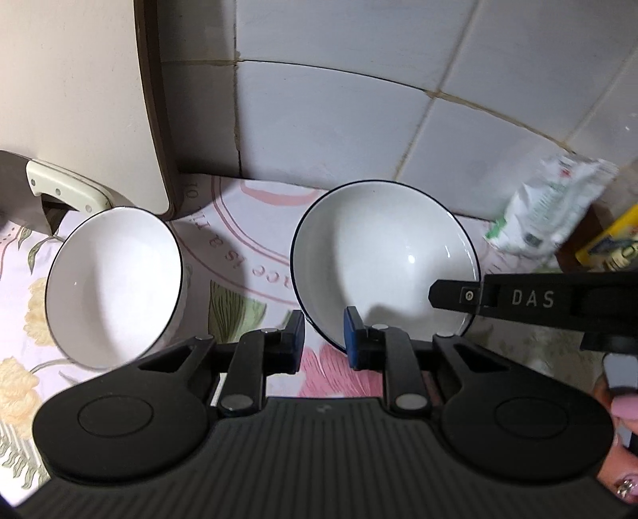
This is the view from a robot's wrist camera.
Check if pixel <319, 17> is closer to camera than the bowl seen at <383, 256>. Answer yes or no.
Yes.

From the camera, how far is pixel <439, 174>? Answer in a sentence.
Pixel <439, 174> appears at a camera distance of 26.9 centimetres.

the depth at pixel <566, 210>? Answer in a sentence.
Judging by eye, pixel <566, 210> is 22.9 centimetres from the camera.

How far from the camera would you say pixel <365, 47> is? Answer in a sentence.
Pixel <365, 47> appears at a camera distance of 16.8 centimetres.

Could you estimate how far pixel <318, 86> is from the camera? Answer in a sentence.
Pixel <318, 86> is at a depth of 19.9 centimetres.

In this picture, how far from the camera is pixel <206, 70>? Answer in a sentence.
Judging by eye, pixel <206, 70> is 18.4 centimetres from the camera.

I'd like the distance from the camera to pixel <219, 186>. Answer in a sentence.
In this image, the depth of pixel <219, 186> is roughly 26.9 centimetres.

